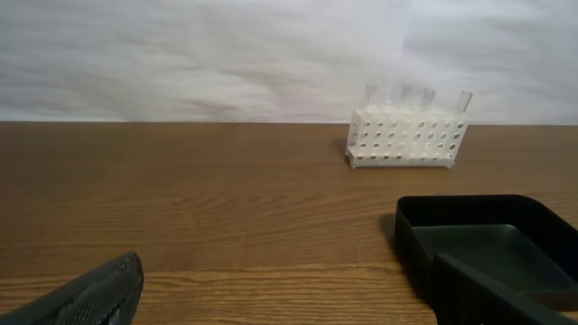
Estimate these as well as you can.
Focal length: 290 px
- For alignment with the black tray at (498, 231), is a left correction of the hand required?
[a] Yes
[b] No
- b
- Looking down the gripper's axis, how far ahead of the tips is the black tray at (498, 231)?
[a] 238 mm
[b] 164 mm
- a
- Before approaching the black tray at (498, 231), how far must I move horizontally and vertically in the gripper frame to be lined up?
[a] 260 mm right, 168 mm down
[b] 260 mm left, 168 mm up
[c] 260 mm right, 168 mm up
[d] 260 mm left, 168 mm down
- a
